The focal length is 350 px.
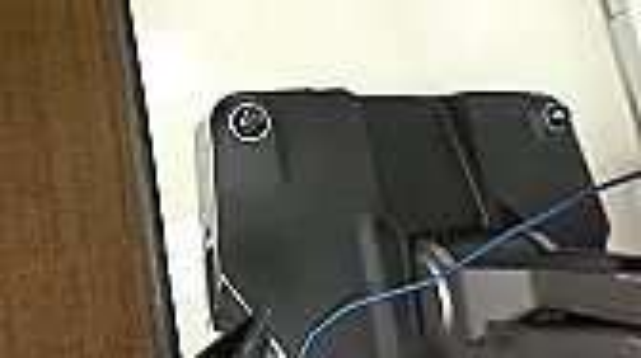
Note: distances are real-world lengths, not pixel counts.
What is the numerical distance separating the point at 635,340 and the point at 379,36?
2.586ft

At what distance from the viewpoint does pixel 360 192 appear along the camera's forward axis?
18.64 inches

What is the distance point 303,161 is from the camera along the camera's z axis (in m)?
0.471

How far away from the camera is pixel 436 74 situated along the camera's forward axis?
2.925 ft

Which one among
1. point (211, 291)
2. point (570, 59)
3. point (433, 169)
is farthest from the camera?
point (570, 59)

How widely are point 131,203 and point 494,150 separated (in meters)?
0.670

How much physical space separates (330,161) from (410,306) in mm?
212

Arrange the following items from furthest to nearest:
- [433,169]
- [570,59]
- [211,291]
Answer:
[570,59]
[433,169]
[211,291]

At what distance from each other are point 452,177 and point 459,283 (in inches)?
9.42

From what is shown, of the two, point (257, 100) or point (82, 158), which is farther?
point (82, 158)

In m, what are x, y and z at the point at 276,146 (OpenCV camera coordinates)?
(-0.059, -0.044, 0.468)

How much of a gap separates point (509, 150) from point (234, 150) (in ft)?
1.487

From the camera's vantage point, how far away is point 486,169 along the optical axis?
0.568 m

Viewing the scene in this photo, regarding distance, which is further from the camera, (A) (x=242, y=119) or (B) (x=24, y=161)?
(B) (x=24, y=161)

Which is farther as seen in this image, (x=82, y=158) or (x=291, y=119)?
(x=82, y=158)

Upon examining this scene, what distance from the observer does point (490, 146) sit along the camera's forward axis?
579 mm

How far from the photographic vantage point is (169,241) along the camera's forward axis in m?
0.655

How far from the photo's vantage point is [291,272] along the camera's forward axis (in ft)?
1.416

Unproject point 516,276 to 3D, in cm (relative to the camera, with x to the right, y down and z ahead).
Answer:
(18.5, 9.1, 32.5)

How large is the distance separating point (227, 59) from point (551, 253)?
25.63 inches

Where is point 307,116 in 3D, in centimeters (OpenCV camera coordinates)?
(-1.9, -8.9, 48.7)

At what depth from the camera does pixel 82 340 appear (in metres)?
0.647

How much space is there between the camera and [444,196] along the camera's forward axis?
0.562 metres
